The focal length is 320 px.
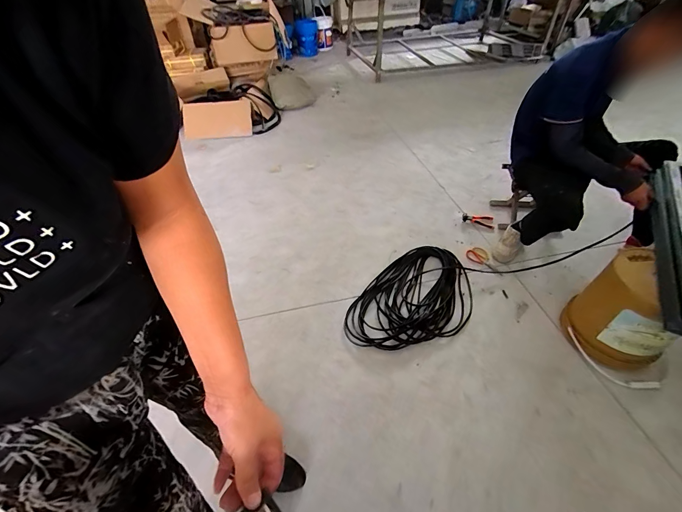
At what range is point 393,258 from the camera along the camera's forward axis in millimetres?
1587

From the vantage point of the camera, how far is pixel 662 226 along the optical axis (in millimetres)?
1149

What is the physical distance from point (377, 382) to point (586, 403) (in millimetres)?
720

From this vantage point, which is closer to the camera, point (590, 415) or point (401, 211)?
point (590, 415)

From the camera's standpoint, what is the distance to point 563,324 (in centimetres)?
124.3

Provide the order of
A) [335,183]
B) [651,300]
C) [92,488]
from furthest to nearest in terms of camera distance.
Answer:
1. [335,183]
2. [651,300]
3. [92,488]

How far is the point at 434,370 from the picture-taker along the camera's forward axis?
3.894 ft

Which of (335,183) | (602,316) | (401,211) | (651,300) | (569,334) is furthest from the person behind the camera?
(335,183)

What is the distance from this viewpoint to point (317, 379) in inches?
47.53

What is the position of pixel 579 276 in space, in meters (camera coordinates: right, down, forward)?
(1.029, 0.088, 1.385)

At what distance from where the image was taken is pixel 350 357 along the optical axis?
49.00 inches

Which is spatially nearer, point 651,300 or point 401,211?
point 651,300

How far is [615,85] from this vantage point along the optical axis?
4.308 feet

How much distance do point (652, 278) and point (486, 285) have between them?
530 millimetres

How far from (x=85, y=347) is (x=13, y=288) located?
16.6cm

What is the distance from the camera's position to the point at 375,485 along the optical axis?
3.259ft

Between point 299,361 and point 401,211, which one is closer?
point 299,361

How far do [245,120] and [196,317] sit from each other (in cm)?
255.0

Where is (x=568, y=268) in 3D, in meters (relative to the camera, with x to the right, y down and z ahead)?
(1.037, 0.057, 1.463)

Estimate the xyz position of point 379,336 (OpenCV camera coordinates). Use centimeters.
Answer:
(15.6, 32.3, 129.3)

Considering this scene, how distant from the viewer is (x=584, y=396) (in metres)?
1.13

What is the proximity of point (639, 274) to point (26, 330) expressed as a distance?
56.50 inches

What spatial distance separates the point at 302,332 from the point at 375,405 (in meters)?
0.41
